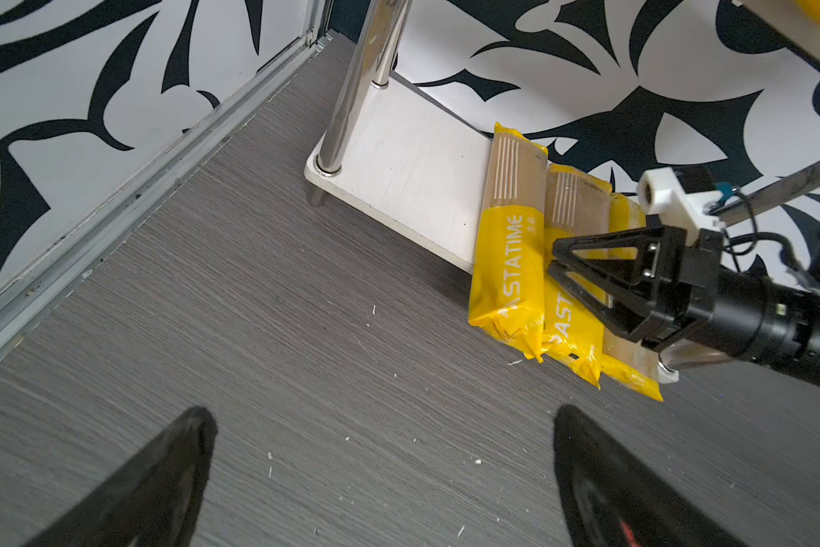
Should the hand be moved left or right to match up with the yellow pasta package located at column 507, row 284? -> right
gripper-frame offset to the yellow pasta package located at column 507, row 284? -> Right by 12.8 cm, down by 10.7 cm, forward by 21.8 cm
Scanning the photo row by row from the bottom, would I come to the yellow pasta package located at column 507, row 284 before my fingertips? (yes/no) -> No
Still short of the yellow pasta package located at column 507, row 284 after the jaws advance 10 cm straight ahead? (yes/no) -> Yes
